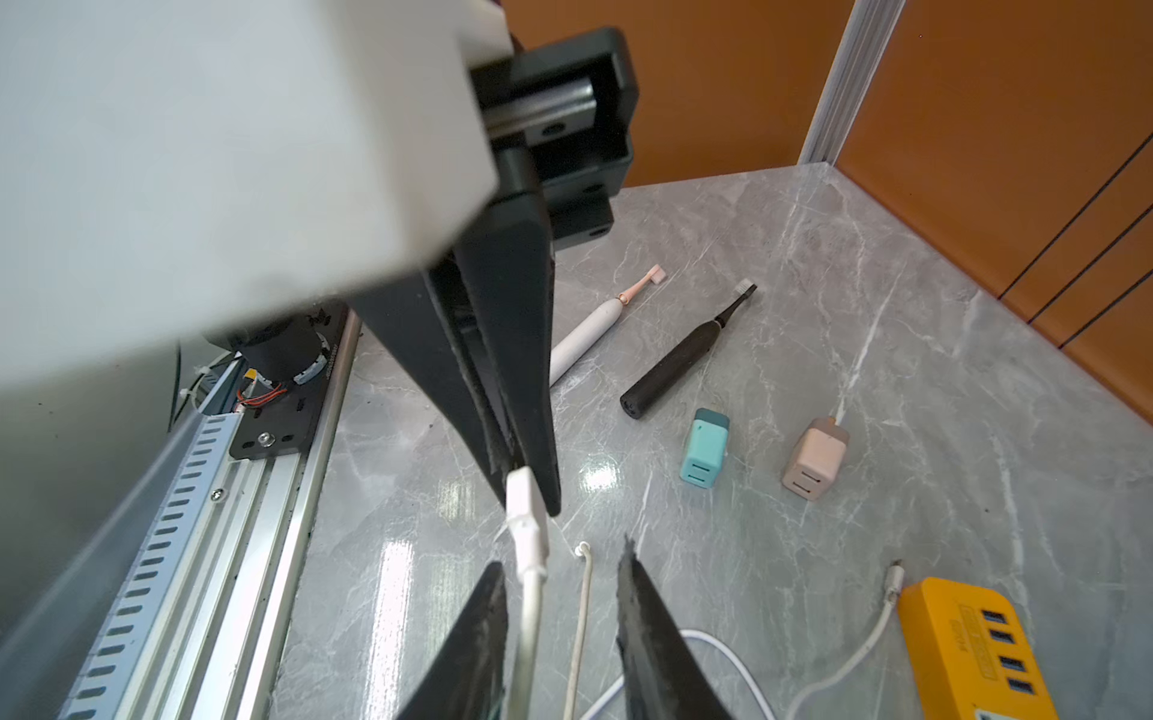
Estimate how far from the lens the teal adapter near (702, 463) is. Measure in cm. Approximately 30.4 centimetres.
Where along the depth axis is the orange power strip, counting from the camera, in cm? Approximately 22.6 centimetres.
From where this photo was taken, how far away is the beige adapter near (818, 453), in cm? Approximately 30.0 centimetres.
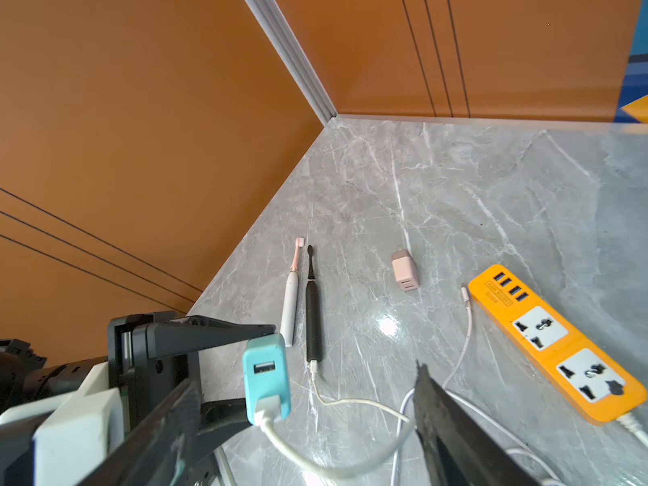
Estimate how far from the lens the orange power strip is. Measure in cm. Approximately 24.8 centimetres.
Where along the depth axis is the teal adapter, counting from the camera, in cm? Approximately 16.0 centimetres.
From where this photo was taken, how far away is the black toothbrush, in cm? Approximately 50.6 centimetres.
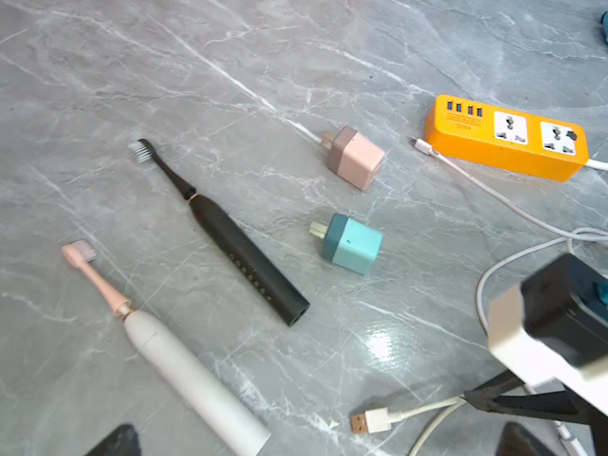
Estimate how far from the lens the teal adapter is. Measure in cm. Approximately 29.7 centimetres.
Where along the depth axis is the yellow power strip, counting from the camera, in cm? Approximately 37.0 centimetres.
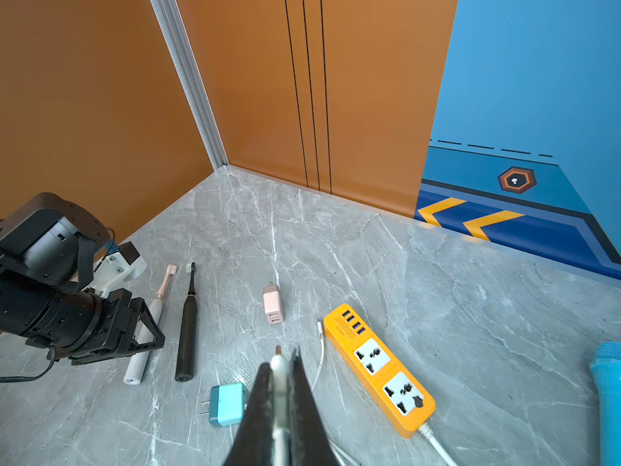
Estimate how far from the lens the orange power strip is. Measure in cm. Approximately 30.4 centimetres.
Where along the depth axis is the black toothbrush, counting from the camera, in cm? Approximately 41.6 centimetres.
